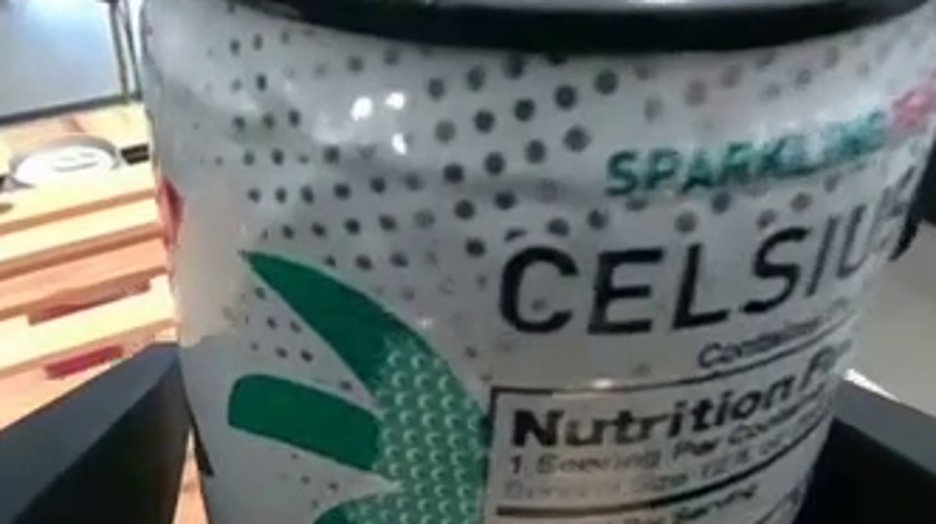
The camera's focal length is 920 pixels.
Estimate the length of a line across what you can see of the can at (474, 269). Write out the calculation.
Actual span ~ 5.0 cm
Endpoints: (173, 269), (881, 269)
Span in the image = 881 - 173 = 708 px
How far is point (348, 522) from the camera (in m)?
0.068
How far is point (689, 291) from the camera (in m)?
0.055
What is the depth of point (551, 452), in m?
0.061
